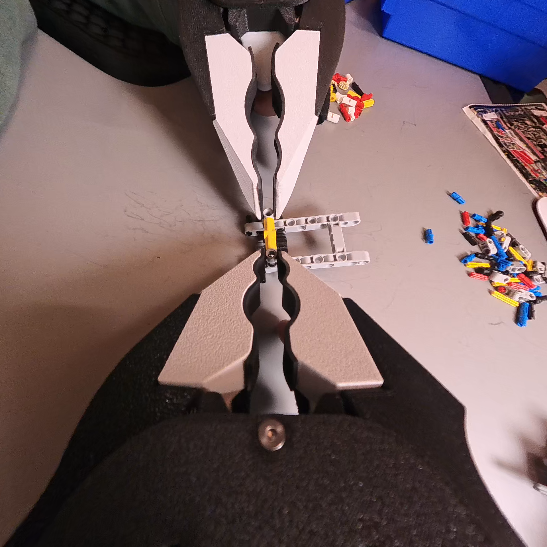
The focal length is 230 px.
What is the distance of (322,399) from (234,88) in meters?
0.163

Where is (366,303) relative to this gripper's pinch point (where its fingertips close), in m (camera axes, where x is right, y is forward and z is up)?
(0.072, 0.026, -0.038)

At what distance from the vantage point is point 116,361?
0.132 m

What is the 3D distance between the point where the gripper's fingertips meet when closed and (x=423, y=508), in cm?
12.8

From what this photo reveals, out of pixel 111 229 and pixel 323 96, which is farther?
pixel 111 229

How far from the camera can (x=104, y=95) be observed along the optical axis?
0.204 metres

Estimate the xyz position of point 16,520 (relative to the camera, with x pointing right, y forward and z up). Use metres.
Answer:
(-0.115, 0.102, -0.110)

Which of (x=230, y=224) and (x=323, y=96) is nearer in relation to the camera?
(x=323, y=96)

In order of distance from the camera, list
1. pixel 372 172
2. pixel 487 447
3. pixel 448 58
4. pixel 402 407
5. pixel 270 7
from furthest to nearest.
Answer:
pixel 448 58 > pixel 372 172 > pixel 487 447 > pixel 270 7 > pixel 402 407

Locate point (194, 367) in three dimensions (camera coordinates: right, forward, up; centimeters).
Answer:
(-2.3, 6.7, -2.7)

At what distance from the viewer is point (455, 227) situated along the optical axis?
0.752 ft

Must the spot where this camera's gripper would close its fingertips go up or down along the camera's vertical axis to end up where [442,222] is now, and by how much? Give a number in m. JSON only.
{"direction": "up", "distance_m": 0.037}

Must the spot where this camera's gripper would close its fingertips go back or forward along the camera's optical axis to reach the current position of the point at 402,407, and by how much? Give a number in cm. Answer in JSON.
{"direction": "back", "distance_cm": 9.5}

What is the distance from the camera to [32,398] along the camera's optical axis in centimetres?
11.9

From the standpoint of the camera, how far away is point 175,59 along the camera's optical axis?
0.222 meters

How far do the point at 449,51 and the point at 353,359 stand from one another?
0.524m

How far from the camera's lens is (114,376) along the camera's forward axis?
0.212 ft

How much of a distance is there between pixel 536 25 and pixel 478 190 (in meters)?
0.273

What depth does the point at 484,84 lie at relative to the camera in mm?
364

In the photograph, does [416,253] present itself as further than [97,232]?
Yes

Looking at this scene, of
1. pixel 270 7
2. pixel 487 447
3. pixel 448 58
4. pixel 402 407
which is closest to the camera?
pixel 402 407

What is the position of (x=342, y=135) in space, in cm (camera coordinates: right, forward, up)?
(7.4, 24.9, 15.0)

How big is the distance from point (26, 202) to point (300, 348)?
0.681ft

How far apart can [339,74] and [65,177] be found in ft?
1.069

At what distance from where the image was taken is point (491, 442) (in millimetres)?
157

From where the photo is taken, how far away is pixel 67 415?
11.9cm

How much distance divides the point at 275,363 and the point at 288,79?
171mm
